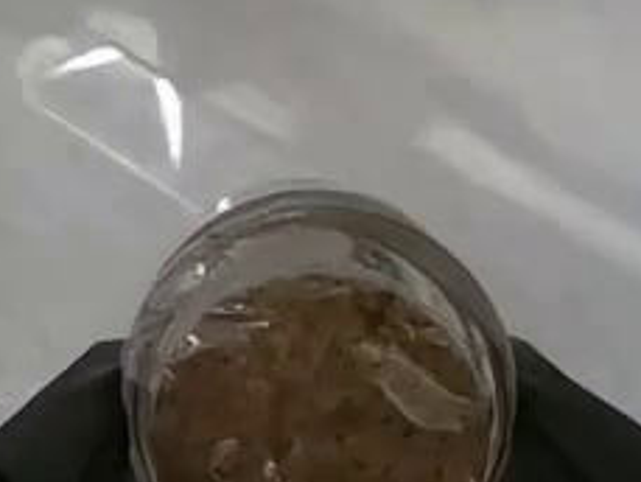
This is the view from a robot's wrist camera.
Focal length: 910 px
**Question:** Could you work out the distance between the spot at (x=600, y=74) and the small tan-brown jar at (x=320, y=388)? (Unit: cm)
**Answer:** 14.2 cm

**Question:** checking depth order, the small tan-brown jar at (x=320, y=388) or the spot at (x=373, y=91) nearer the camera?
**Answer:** the small tan-brown jar at (x=320, y=388)

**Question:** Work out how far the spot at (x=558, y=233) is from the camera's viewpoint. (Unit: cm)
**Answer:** 20.6 cm

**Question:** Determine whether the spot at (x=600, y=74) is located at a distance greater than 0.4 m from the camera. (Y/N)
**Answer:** N

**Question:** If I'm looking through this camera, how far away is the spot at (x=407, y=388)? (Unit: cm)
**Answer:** 8.6 cm

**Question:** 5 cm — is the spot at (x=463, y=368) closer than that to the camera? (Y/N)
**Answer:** N

